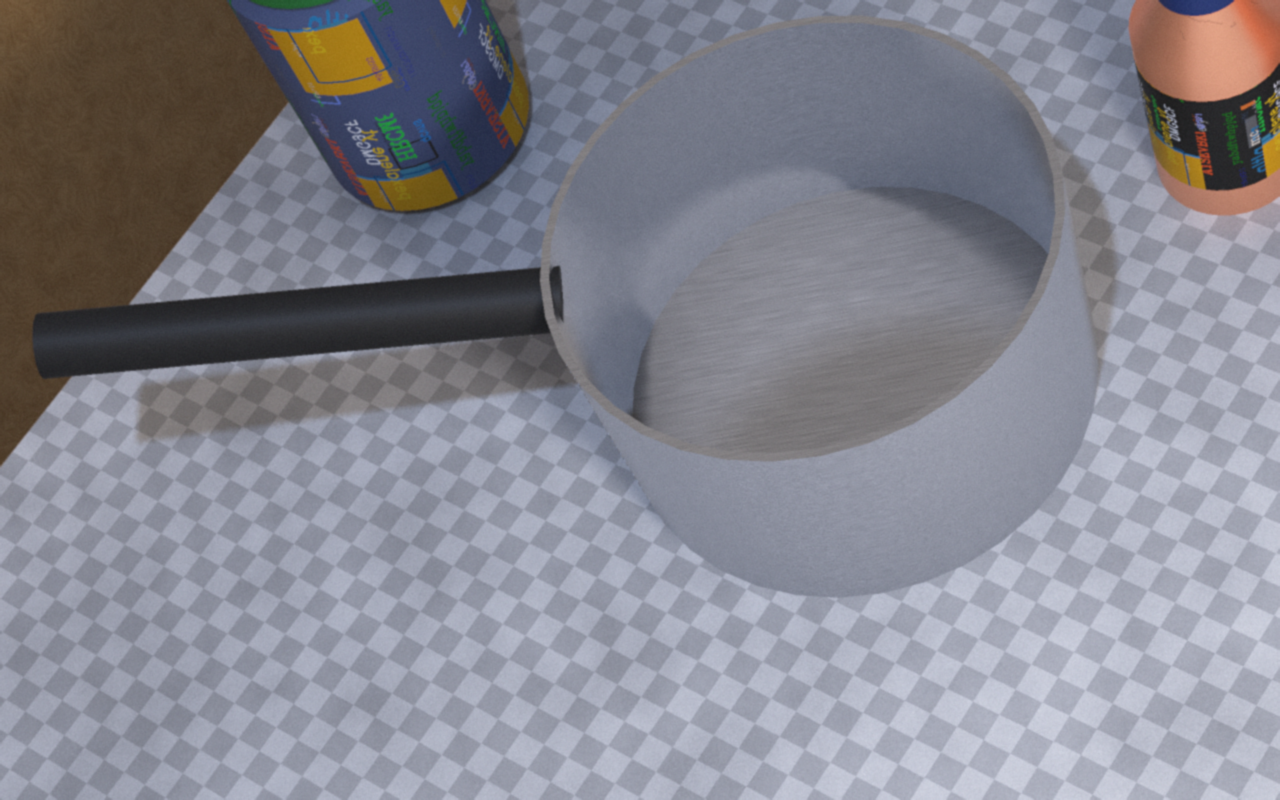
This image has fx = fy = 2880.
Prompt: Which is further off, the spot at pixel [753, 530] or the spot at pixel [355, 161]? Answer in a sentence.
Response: Of the spot at pixel [753, 530] and the spot at pixel [355, 161], the more distant from the viewpoint is the spot at pixel [355, 161].

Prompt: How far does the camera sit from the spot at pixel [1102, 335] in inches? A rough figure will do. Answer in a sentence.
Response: From the viewpoint of this photo, the spot at pixel [1102, 335] is 38 inches away.

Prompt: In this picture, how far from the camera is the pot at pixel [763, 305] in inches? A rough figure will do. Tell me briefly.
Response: The depth of the pot at pixel [763, 305] is 40 inches.

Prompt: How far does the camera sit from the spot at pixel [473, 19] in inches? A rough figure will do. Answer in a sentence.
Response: Relative to the camera, the spot at pixel [473, 19] sits at a depth of 41 inches.

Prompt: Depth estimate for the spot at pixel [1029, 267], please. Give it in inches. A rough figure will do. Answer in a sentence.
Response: The camera depth at the spot at pixel [1029, 267] is 39 inches.

